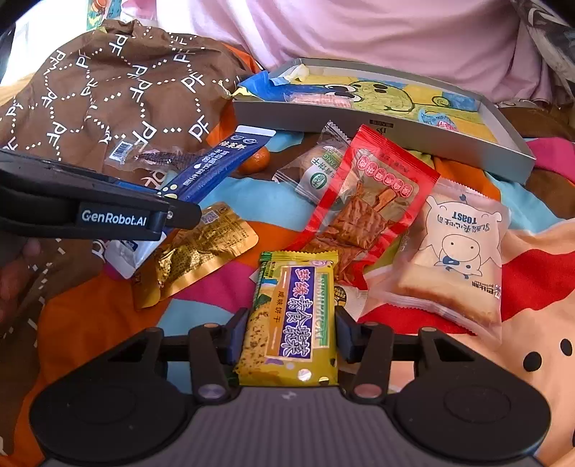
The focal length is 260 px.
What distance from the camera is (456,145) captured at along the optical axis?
0.21 m

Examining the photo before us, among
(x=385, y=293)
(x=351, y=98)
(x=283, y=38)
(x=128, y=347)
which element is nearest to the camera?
(x=128, y=347)

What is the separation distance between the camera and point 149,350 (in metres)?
0.07

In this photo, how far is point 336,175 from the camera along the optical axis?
206 millimetres

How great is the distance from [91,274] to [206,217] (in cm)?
10.6

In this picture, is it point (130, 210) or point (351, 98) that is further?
point (351, 98)

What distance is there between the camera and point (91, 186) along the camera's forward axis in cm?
7.7

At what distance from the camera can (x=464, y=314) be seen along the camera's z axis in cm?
14.7

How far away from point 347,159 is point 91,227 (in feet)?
0.62

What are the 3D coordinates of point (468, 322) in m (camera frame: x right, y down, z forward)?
(0.120, 0.050, 0.146)

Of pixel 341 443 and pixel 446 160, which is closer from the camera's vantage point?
pixel 341 443

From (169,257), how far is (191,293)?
3.3cm

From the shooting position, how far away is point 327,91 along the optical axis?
0.36 meters

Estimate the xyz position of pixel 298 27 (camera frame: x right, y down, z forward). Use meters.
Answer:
(0.015, -0.399, 0.356)

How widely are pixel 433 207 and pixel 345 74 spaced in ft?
1.16

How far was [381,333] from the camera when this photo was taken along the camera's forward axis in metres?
0.09

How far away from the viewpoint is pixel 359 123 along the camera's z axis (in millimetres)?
239

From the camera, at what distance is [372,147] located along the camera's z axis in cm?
21.0

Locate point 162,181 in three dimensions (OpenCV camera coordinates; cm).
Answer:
(-13.0, -7.0, 24.5)

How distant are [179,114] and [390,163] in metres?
0.24

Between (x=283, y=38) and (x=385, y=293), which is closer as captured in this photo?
(x=385, y=293)

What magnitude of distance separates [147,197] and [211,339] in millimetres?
69

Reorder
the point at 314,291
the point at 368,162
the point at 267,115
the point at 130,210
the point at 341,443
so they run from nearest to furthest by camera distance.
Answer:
the point at 341,443 < the point at 130,210 < the point at 314,291 < the point at 368,162 < the point at 267,115
